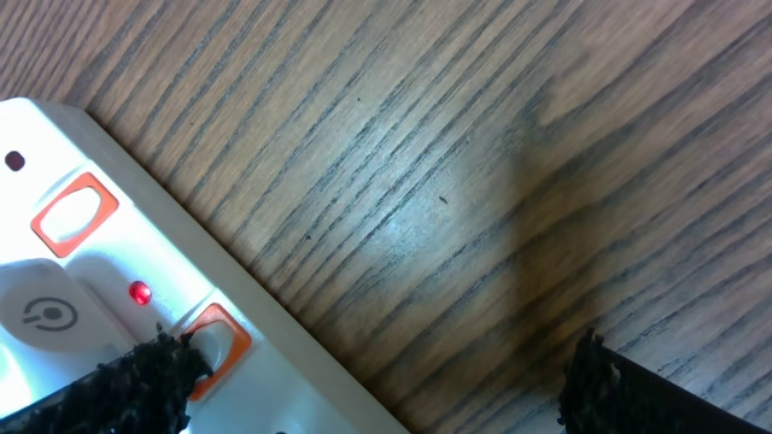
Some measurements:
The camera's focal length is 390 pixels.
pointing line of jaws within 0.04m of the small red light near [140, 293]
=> no
